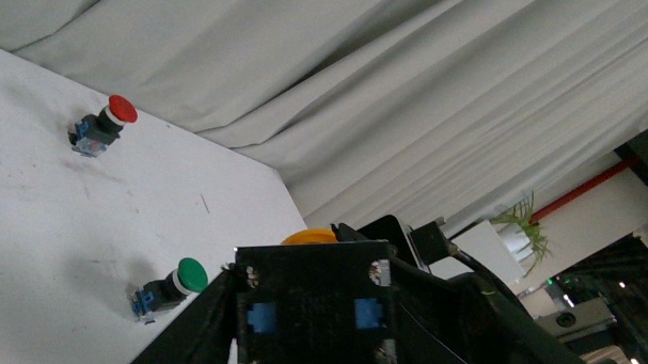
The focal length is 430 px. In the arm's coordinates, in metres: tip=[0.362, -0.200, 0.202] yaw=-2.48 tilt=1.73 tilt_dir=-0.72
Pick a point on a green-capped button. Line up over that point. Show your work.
Green-capped button: pixel (172, 285)
Where the gripper would land: (344, 270)
Gap right in the picture: about 0.039 m, after correcting for the viewing angle (in raw pixels, the point is left of the landing spot)
Gap up in the picture: about 0.280 m, after correcting for the viewing angle (in raw pixels, the point is below the landing spot)
Picture right, in the arm's axes = (cos(yaw), sin(yaw)) = (cos(-2.48), sin(-2.48)) = (-0.789, -0.614)
Picture up, in the arm's axes = (-sin(yaw), cos(yaw)) = (0.614, -0.789)
Move = gap right * picture right + gap up * picture up = 0.039 * (-0.789, -0.614) + 0.280 * (0.614, -0.789) = (0.141, -0.245) m
Target = tip + move = (0.362, -0.200) + (0.141, -0.245) = (0.503, -0.445) m
Distance to move = sqrt(0.141^2 + (-0.245)^2) = 0.283 m
Already lined up (within 0.02 m)? 0.283 >= 0.02, so no
